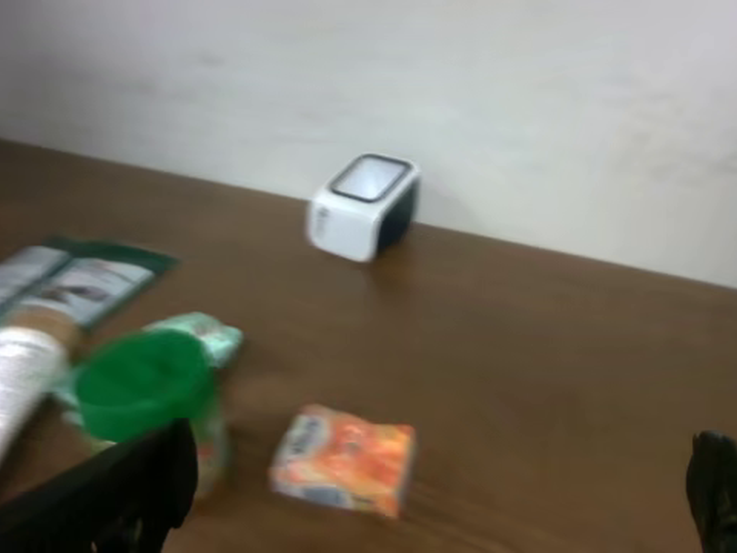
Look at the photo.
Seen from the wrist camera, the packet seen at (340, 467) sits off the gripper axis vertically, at 15.0 cm down.
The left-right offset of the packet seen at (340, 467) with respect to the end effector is 5.3 cm left.
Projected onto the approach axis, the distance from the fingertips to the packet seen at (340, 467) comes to 14.3 cm.
